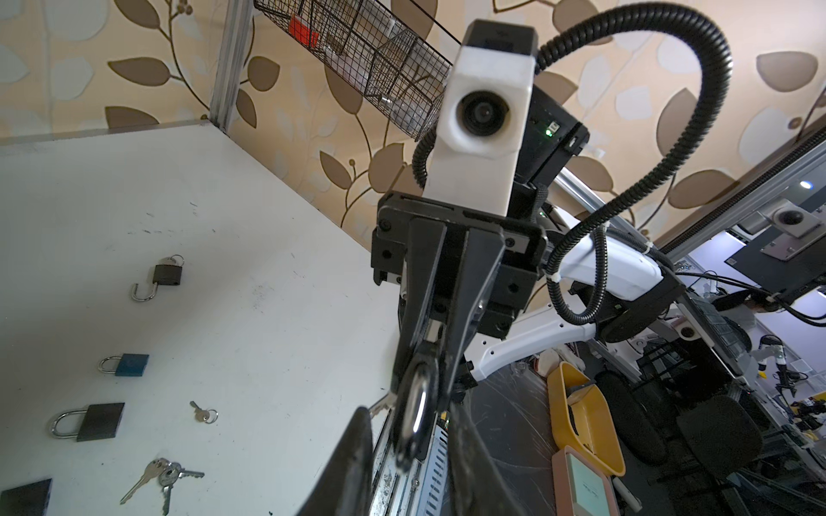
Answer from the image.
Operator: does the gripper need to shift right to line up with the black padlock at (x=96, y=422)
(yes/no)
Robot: no
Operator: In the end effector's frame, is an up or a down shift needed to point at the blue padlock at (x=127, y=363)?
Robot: down
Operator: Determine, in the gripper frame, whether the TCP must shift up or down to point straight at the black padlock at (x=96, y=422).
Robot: down
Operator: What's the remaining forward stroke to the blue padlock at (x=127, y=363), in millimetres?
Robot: 196mm
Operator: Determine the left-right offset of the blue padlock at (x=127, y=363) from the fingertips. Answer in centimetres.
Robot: left 33.7cm
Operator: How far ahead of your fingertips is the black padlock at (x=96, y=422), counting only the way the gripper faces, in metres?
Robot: 0.140m
